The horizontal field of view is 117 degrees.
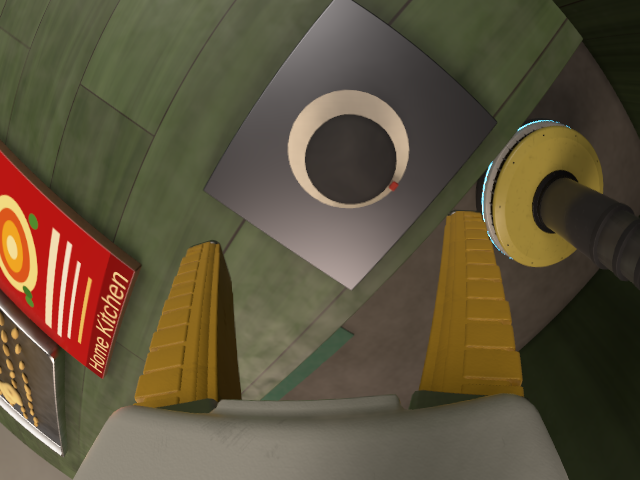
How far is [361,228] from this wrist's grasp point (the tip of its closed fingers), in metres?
0.12

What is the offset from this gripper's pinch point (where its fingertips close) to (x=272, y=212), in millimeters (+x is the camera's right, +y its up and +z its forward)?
(-51, 30, 119)

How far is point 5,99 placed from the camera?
254mm

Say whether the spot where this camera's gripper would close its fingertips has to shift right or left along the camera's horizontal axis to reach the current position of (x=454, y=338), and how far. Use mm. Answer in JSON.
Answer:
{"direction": "right", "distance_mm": 26}

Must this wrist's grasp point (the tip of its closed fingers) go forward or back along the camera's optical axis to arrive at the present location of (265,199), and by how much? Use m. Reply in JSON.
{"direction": "forward", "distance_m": 0.114}

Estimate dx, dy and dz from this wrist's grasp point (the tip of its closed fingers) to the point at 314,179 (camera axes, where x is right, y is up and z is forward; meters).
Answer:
(-0.011, 0.047, 0.046)

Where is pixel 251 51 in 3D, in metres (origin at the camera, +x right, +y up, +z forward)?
(-0.062, 0.170, 0.243)

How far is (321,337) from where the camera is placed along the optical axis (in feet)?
1.21

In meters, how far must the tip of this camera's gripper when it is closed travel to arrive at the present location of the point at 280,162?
0.13

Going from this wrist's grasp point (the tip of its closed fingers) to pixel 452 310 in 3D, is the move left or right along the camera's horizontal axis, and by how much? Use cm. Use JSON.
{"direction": "right", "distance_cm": 3.0}

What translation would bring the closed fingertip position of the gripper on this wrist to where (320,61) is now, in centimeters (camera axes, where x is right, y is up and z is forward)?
(-0.7, 15.2, 6.2)

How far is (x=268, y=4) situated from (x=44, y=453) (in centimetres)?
209.9

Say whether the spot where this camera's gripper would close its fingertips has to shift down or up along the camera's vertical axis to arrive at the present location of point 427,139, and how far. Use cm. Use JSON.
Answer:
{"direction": "up", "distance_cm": 9.1}

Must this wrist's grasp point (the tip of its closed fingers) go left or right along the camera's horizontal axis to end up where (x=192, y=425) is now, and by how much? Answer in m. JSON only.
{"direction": "left", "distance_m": 0.030}

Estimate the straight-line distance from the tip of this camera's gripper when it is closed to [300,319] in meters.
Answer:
0.21

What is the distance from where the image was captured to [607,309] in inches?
37.70

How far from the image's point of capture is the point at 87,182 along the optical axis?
30.3 centimetres

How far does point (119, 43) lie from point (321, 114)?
0.24 m

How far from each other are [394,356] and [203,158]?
1.31 metres

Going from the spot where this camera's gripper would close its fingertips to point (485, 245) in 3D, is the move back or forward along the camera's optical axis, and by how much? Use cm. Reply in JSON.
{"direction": "back", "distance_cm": 5.8}
